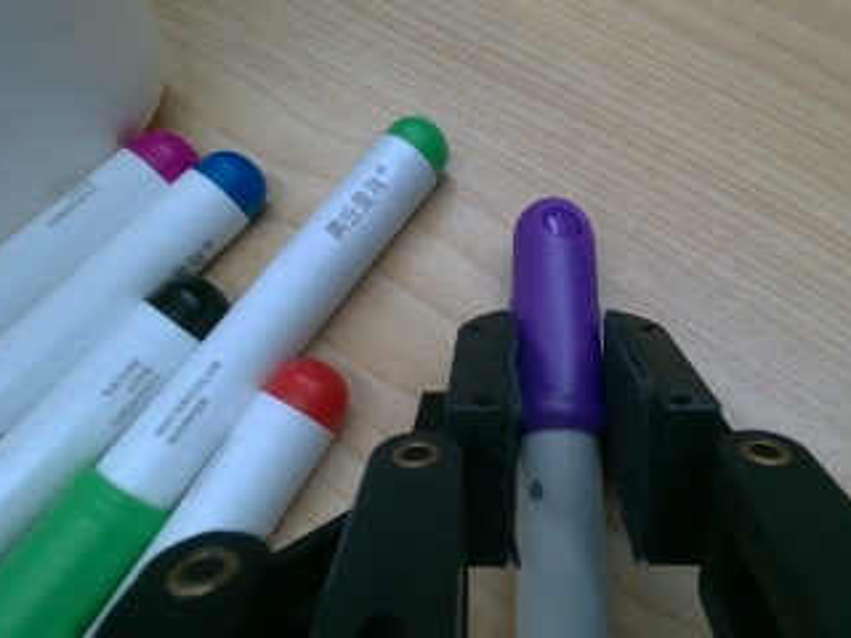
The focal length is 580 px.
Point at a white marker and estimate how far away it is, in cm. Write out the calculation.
Pixel: (6, 280)
Endpoints: (32, 220), (74, 268)
Apparent span = √((74 − 32)² + (268 − 220)²) = 64 px
Actual span ≈ 1.2 cm
Depth = focal length × actual span ÷ apparent span = 580 × 1.2 ÷ 64 = 10.9 cm
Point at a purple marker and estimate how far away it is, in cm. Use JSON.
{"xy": [554, 309], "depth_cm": 9.1}
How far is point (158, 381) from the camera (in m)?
0.100
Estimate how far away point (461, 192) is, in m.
0.130
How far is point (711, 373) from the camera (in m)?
0.114
